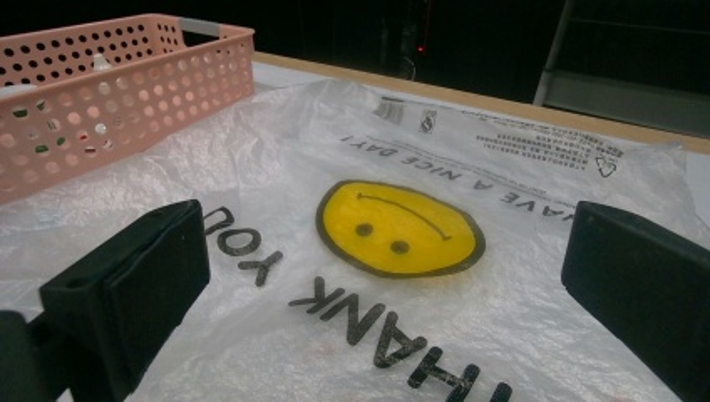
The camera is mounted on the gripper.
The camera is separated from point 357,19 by 59 in.
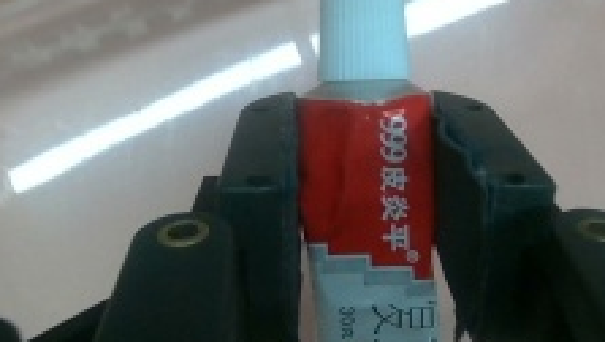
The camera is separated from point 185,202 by 5 in.
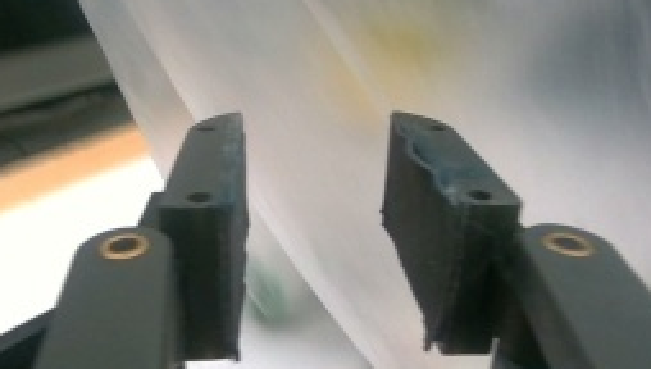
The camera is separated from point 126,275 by 3 in.
